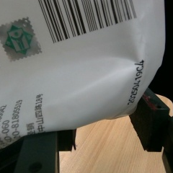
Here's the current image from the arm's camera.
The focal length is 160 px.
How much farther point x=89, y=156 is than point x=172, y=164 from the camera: 14 cm.
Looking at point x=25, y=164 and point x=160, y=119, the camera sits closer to point x=25, y=164.
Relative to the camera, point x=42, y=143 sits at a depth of 6 cm.
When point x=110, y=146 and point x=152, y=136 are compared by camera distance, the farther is point x=110, y=146.
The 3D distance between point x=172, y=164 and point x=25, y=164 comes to 6 cm.
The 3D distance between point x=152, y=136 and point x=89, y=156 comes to 16 cm.
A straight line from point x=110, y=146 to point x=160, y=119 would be 17 cm long.
